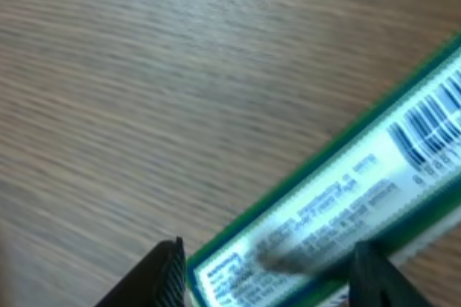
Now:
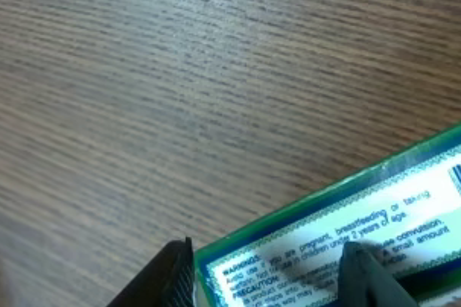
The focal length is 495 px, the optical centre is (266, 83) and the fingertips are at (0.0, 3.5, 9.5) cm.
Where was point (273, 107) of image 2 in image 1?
[226, 55]
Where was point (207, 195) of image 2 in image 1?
[173, 143]
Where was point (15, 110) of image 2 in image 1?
out of view
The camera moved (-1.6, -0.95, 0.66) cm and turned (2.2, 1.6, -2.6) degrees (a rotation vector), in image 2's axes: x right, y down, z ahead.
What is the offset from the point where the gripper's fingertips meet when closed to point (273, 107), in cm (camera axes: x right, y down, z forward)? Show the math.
Match in image 1: (226, 55)
Lens distortion: small
Without the rotation = (226, 55) rotated by (-2.2, -1.6, 2.6) degrees = (213, 72)
Shift in x = 213 - 273 = -60 px
Pixels from centre = 213 - 266 = -53 px
Depth = (focal length * move right - pixels from centre * move ahead) / shift = (495 * (-1.6) - (-53) * 0.66) / (-60) = (-792 - (-34.98)) / (-60) = -757.02 / (-60) = 12.6 cm
Right of the camera = (x - centre x) * depth / focal length = (273 - 266) * 12.6 / 495 = 0.2 cm
Down from the camera = (y - centre y) * depth / focal length = (107 - 83) * 12.6 / 495 = 0.6 cm
From the fingertips = (right, down, depth) - fingertips = (0.2, 0.6, 12.6) - (0.0, 3.5, 9.5) = (0.2, -2.9, 3.1) cm
Between the fingers? no
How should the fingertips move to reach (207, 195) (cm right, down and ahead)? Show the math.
Match in image 1: (173, 143)
Lens distortion: small
Without the rotation = (173, 143) rotated by (-2.2, -1.6, 2.6) degrees = (155, 158)
Shift in x = 155 - 207 = -52 px
Pixels from centre = 155 - 266 = -111 px
Depth = (focal length * move right - pixels from centre * move ahead) / shift = (495 * (-1.6) - (-111) * 0.66) / (-52) = (-792 - (-73.26)) / (-52) = -718.74 / (-52) = 13.8 cm
Right of the camera = (x - centre x) * depth / focal length = (207 - 266) * 13.8 / 495 = -1.6 cm
Down from the camera = (y - centre y) * depth / focal length = (195 - 83) * 13.8 / 495 = 3.1 cm
From the fingertips = (right, down, depth) - fingertips = (-1.6, 3.1, 13.8) - (0.0, 3.5, 9.5) = (-1.6, -0.4, 4.3) cm
Between the fingers? no
